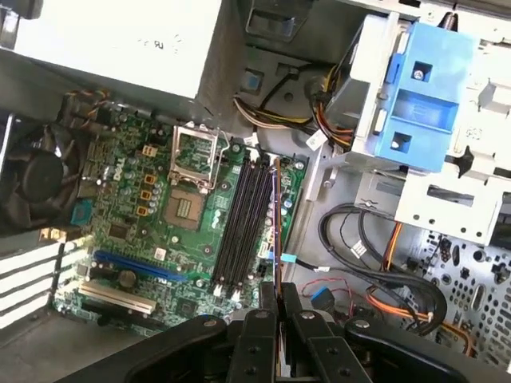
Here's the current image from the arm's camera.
Prompt: I'm curious how long the blue drive bracket at x=426, y=77 is. Roughly is fine.
Response: approximately 8 centimeters

Prompt: Estimate the blue drive bracket at x=426, y=77's real width, not how big it looks in the image. Roughly is fine.
Response: approximately 4 centimeters

Prompt: Which is farther away in this picture, the blue drive bracket at x=426, y=77 or the motherboard?
Response: the motherboard

